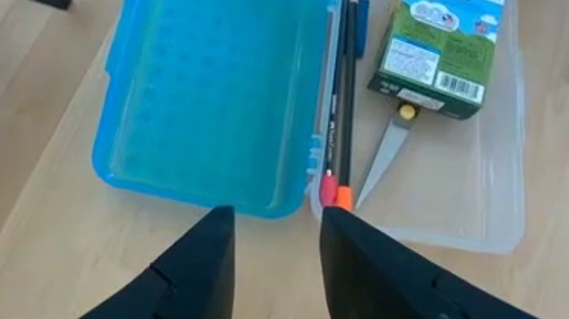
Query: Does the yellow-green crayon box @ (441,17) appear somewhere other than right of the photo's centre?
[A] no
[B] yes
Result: [A] no
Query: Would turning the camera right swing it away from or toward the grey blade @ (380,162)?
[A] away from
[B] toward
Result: [B] toward
